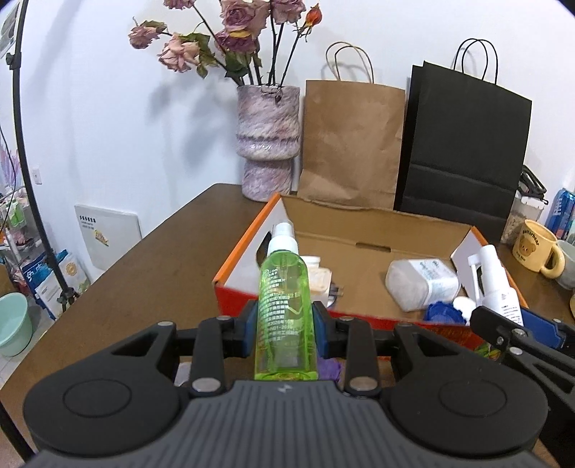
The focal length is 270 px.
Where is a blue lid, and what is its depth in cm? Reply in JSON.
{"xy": [442, 313], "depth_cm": 26.4}
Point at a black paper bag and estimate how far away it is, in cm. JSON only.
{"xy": [464, 151], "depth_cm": 40.0}
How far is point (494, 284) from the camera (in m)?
0.14
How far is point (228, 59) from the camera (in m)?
0.42
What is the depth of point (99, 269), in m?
1.05
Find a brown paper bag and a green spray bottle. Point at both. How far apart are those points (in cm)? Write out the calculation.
Brown paper bag: at (352, 144), depth ≈ 49.5 cm
Green spray bottle: at (286, 306), depth ≈ 13.5 cm
Difference in the image plane ≈ 25.8 cm
Depth difference = 49.5 - 13.5 = 36.0 cm
Straight-line distance = √(difference in the image plane² + depth difference²) = √(25.8² + 36.0²) = 44.3 cm
